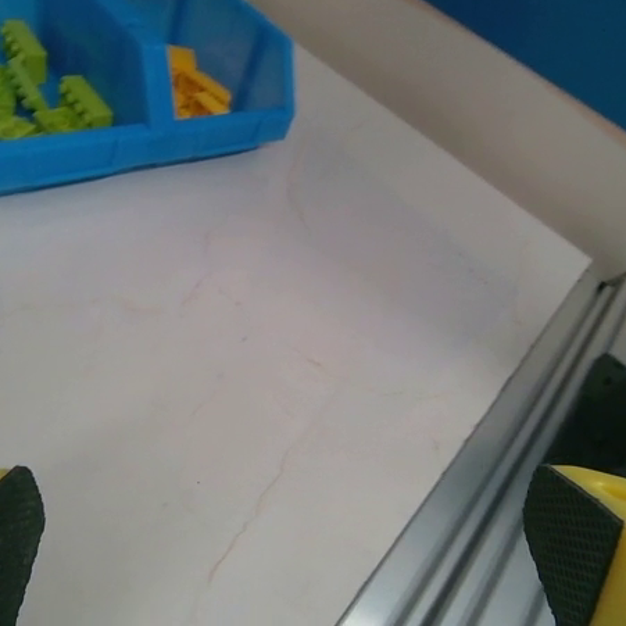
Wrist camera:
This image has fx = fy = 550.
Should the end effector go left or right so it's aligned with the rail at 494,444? Right
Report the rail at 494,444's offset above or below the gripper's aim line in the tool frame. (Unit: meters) Down 0.218 meters
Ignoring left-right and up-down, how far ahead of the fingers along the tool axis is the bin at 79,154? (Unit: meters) 0.352 meters
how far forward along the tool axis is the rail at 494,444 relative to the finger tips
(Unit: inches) 10.3 inches
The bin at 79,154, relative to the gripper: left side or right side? Left
